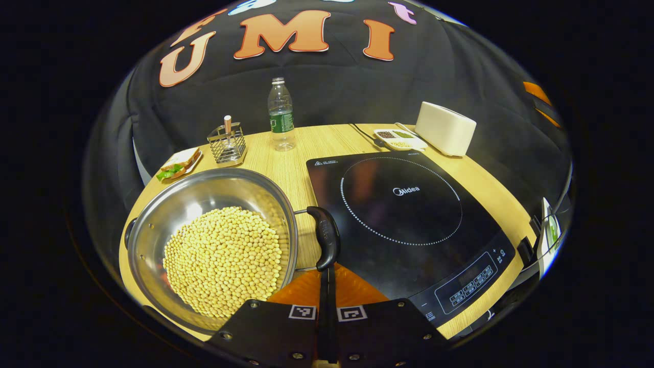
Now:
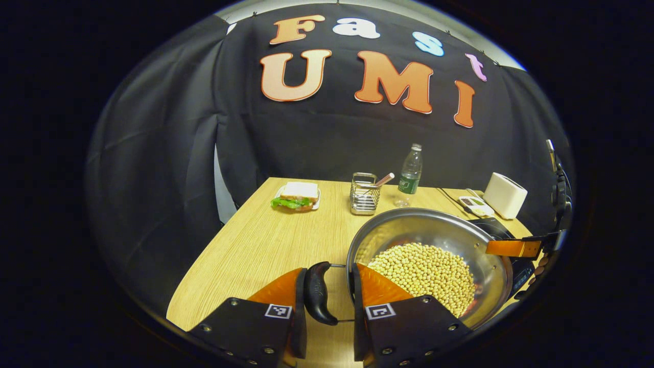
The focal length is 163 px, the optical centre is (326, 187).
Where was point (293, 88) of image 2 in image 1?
[181, 71]
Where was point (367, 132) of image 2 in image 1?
[252, 84]
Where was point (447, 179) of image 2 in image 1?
[371, 115]
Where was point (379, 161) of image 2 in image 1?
hidden
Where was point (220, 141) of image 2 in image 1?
[136, 137]
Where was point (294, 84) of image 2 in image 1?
[182, 68]
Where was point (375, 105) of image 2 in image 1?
[257, 57]
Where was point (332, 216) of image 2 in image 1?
hidden
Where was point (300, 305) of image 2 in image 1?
on the gripper
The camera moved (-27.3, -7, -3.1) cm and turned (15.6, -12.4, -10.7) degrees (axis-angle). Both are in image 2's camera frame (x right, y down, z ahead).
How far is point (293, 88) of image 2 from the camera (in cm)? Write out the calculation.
Match in image 1: (181, 71)
Lens distortion: too large to triangulate
Depth by eye ≈ 56.6 cm
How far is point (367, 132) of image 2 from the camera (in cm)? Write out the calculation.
Match in image 1: (252, 84)
Lens distortion: too large to triangulate
Depth by eye ≈ 66.0 cm
